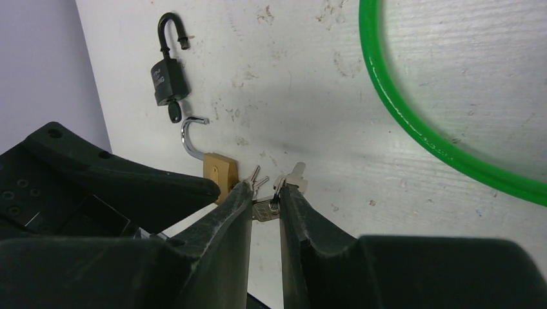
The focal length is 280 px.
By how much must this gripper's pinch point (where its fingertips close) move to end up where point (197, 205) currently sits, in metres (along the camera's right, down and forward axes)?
(-0.044, 0.015, 0.031)

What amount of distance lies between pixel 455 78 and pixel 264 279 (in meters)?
0.310

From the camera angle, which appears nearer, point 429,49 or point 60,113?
point 429,49

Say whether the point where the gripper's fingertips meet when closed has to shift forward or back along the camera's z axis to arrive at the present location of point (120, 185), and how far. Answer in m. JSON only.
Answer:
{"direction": "forward", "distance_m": 0.025}

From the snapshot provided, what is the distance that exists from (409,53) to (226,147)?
8.91 inches

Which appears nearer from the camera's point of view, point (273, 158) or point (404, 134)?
point (404, 134)

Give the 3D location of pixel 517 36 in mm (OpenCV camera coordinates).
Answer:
(129, -62, 145)

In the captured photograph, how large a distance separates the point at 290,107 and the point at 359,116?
6.8 cm

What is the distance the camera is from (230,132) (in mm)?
330

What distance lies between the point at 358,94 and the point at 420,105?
0.045 metres

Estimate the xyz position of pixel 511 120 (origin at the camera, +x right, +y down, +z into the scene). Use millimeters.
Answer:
(135, -19, 155)

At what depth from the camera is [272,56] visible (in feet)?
0.848

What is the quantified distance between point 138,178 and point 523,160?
0.225m

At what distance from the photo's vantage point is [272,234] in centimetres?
32.8

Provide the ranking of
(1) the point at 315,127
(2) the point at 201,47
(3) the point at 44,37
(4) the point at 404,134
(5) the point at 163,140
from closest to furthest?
1. (4) the point at 404,134
2. (1) the point at 315,127
3. (2) the point at 201,47
4. (5) the point at 163,140
5. (3) the point at 44,37

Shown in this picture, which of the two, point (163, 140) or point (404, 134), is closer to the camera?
point (404, 134)

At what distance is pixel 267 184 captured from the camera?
31.1 cm

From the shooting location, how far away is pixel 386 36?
0.188 metres

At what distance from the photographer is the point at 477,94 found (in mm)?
163

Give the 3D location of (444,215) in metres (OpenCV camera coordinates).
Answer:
(0.120, 0.043, 0.193)

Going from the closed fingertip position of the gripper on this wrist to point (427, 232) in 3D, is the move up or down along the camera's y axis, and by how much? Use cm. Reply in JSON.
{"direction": "down", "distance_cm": 3.9}

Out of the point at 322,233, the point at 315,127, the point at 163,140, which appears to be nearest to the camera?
the point at 322,233

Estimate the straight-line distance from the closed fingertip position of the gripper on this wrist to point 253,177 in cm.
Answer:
17.5

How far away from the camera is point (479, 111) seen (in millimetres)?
164

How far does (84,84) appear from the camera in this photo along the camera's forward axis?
0.627 meters

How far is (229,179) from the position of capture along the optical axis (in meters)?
0.334

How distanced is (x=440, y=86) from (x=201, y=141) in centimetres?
28.8
